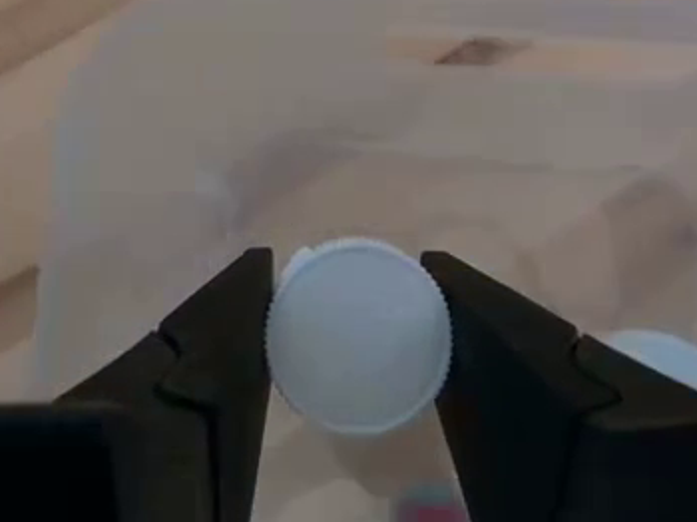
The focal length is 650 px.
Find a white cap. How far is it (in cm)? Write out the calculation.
Location: (359, 315)
Edge pixels: (359, 240), (359, 435)
Apparent size = 435 - 240 = 195 px
True size ≈ 2.7 cm
Depth = focal length × true size / apparent size = 650 × 2.7 / 195 = 9.0 cm
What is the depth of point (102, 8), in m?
0.184
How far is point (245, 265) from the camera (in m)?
0.096
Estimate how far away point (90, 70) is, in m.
0.183
